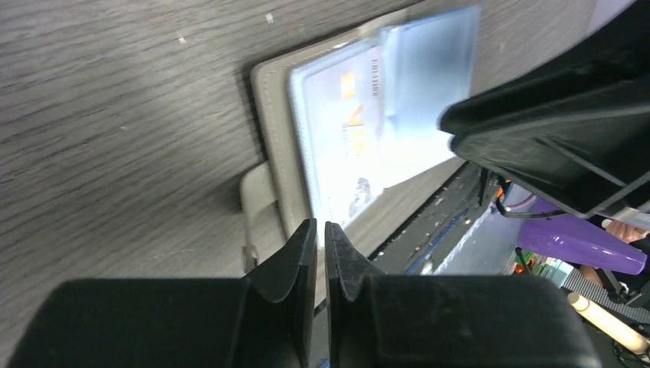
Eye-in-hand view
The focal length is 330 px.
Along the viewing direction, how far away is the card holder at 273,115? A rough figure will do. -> Roughly 0.13 metres from the viewpoint.
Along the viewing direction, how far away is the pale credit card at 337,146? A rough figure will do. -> Roughly 0.16 metres from the viewpoint.
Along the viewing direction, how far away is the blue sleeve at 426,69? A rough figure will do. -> Roughly 0.19 metres from the viewpoint.
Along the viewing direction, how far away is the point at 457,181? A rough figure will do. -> Roughly 0.33 metres from the viewpoint.
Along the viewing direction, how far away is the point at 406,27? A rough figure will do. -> Roughly 0.17 metres from the viewpoint.
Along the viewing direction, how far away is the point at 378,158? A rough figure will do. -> Roughly 0.19 metres from the viewpoint.
